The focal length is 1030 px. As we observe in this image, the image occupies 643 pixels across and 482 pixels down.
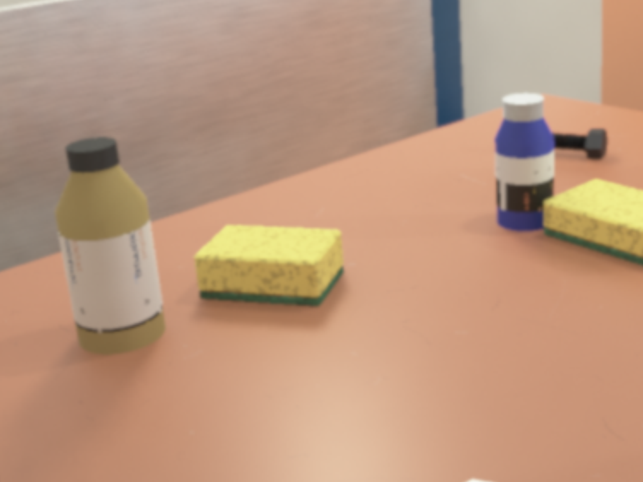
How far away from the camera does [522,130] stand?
2.417ft

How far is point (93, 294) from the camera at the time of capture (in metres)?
0.623

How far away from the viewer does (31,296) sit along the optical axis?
0.729m

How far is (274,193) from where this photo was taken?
34.96 inches

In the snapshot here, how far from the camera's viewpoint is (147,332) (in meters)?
0.642

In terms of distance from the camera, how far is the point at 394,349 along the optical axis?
24.04 inches

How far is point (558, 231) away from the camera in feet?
2.429

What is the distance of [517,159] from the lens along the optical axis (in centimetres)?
74.2
